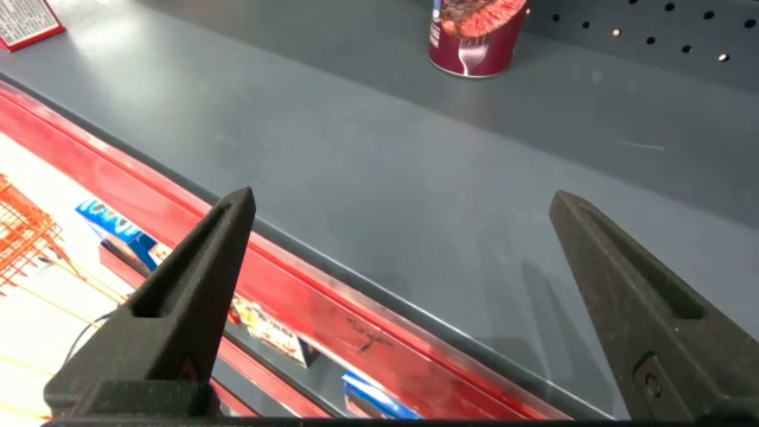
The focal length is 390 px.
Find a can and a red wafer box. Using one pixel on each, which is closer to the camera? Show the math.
Can: pixel (476, 27), depth ≈ 29.5 cm
Red wafer box: pixel (30, 24), depth ≈ 35.3 cm
Depths: 29.5 < 35.3
Closer to the camera: can
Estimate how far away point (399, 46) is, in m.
0.353
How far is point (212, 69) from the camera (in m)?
0.322
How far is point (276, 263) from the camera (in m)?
0.202
